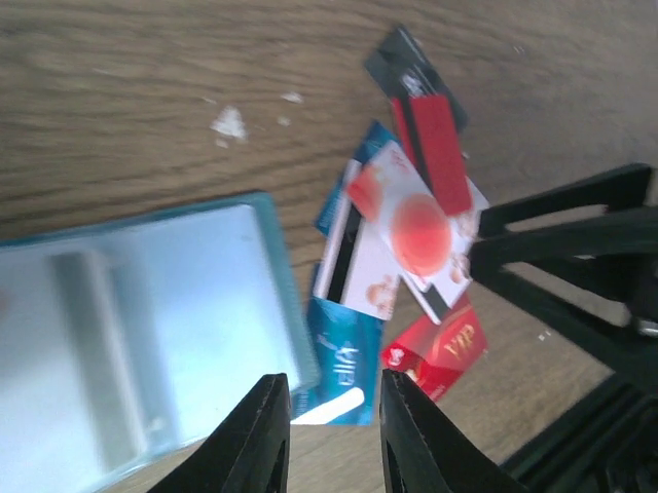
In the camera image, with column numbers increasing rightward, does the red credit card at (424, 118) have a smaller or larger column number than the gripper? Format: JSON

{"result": "larger"}

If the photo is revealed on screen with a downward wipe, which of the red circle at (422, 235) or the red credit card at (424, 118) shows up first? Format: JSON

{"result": "the red credit card"}

